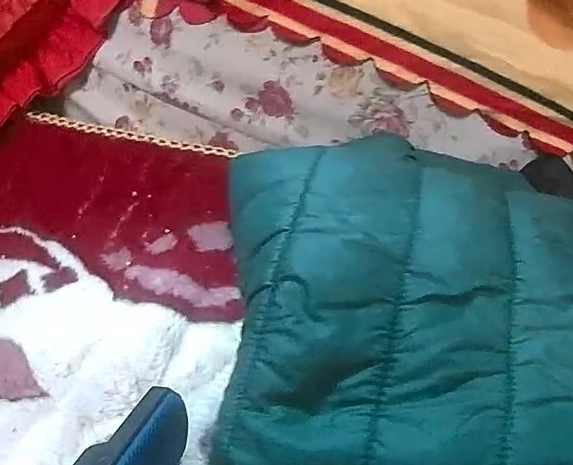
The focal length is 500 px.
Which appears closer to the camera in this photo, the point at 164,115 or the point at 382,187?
the point at 382,187

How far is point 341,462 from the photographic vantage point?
0.148 metres

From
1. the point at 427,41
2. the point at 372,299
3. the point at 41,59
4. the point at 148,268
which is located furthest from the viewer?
the point at 41,59

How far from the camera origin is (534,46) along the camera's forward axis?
27.3 centimetres

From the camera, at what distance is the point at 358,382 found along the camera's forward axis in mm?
166

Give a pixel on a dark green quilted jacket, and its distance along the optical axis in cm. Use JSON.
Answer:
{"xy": [435, 317], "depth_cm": 18.0}

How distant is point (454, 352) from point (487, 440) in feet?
0.117

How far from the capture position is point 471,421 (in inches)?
6.02

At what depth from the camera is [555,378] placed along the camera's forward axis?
0.159 m

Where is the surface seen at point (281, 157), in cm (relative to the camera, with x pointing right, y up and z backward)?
(-0.3, 3.7, -24.6)

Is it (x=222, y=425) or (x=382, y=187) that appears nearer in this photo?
(x=222, y=425)

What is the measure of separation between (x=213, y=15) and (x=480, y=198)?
0.209 metres

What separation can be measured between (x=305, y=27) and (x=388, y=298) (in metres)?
0.194

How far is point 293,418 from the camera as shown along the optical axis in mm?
160

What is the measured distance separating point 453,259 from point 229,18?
0.703 feet

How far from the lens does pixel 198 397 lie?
0.673ft

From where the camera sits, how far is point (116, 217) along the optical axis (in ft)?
0.973

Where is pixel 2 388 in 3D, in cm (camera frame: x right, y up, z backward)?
(-14.3, -7.1, -20.6)
